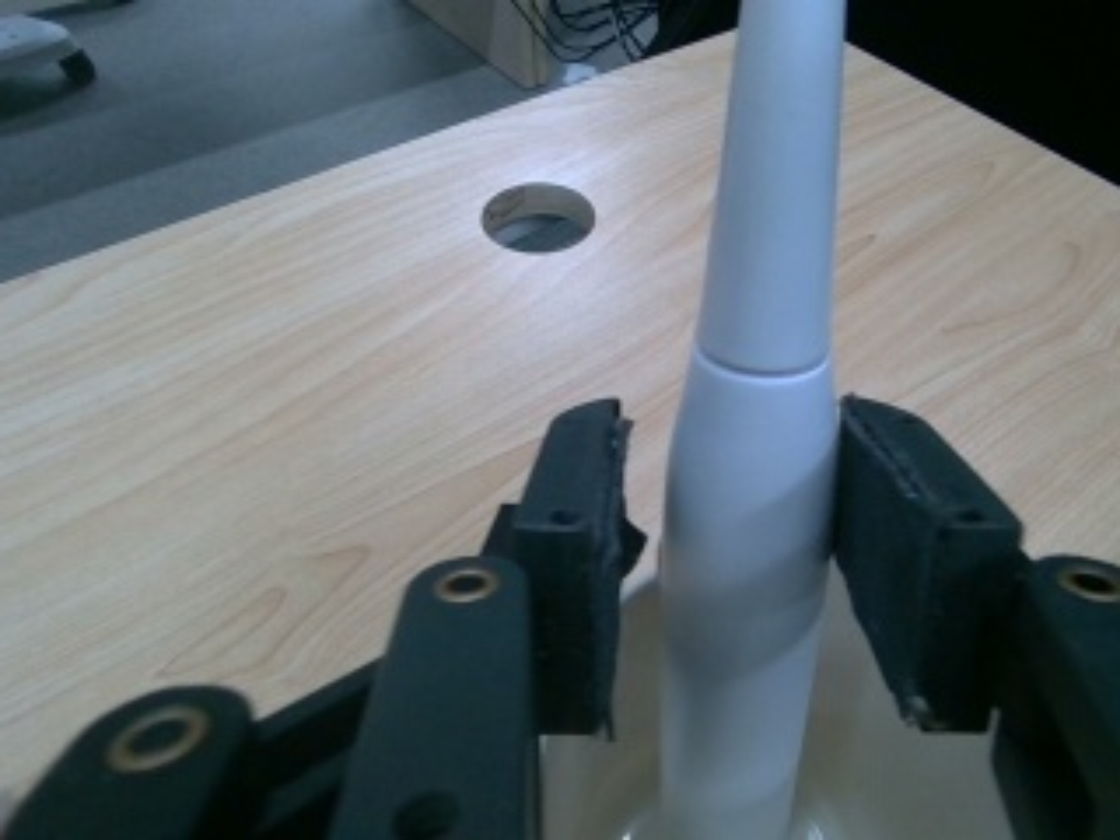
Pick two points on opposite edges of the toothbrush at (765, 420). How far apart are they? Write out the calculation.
True size ≈ 1.9 cm
Opposite edges: (681, 413), (838, 426)
Apparent size = √((838 − 681)² + (426 − 413)²) = 158 px
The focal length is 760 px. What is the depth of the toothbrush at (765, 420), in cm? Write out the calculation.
Depth = focal length × true size / apparent size = 760 × 1.9 / 158 = 9.1 cm
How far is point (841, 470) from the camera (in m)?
0.095
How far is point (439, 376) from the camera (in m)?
0.273
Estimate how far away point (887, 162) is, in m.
0.383
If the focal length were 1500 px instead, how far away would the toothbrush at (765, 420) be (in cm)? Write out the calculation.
Depth = focal length × true size / apparent size = 1500 × 1.9 / 158 = 18.0 cm
